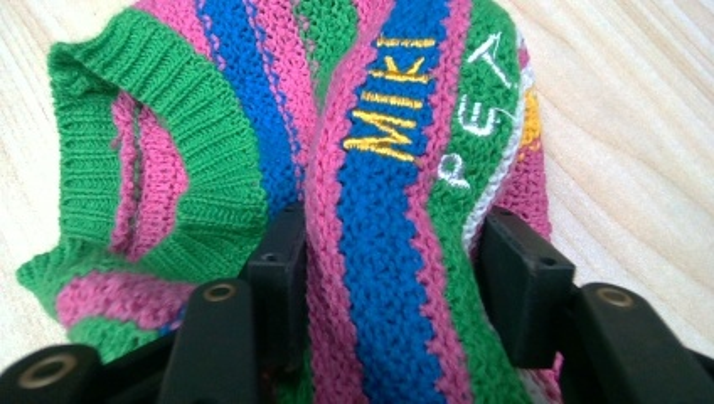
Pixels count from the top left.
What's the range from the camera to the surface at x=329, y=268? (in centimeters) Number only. 7
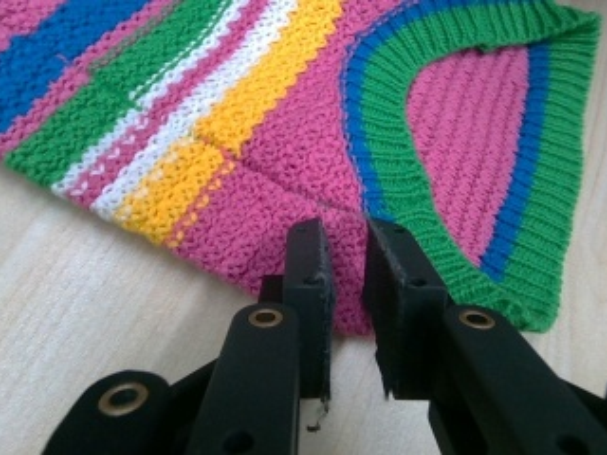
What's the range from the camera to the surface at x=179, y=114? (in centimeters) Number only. 10
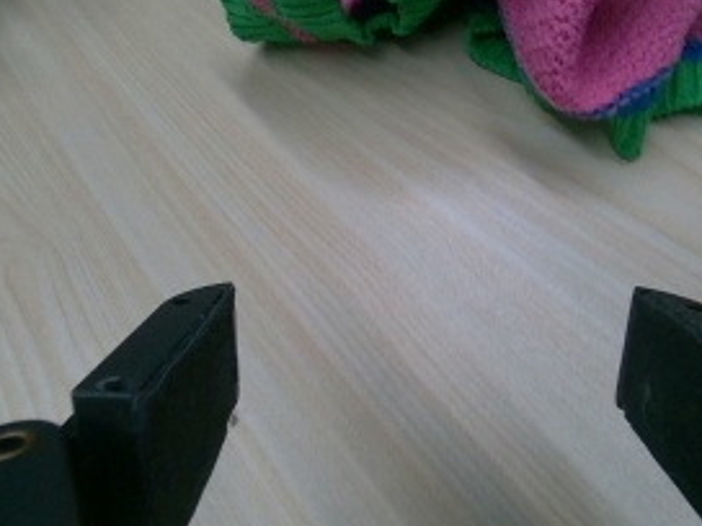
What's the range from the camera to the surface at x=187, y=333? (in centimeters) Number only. 8
